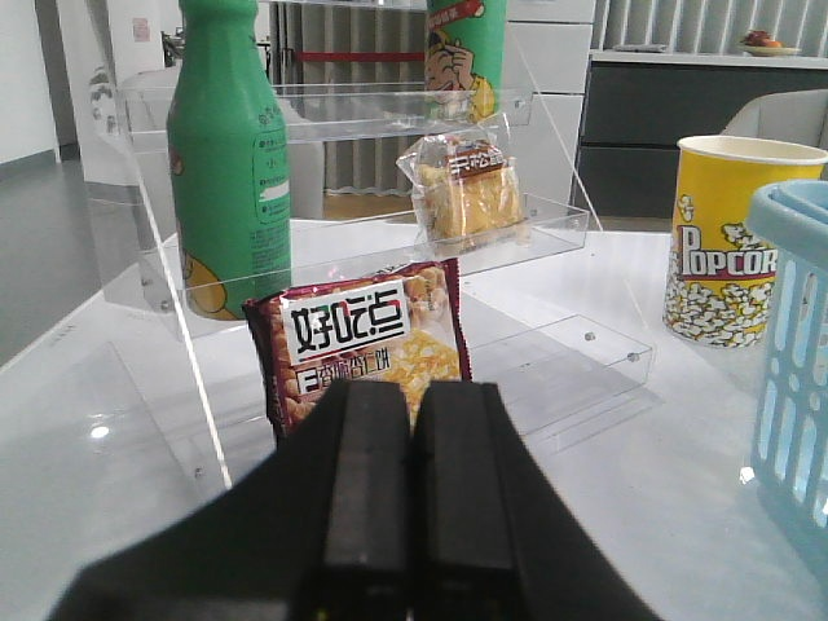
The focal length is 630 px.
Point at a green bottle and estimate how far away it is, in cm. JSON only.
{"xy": [230, 155], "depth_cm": 34.4}
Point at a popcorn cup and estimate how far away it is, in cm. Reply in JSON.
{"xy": [731, 238], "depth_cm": 54.4}
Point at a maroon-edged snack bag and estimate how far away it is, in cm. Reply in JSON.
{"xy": [364, 342], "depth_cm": 37.1}
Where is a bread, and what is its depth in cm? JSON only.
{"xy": [472, 194], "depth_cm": 47.9}
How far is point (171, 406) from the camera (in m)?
0.474
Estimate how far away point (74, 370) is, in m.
0.520
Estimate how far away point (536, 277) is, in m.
0.752
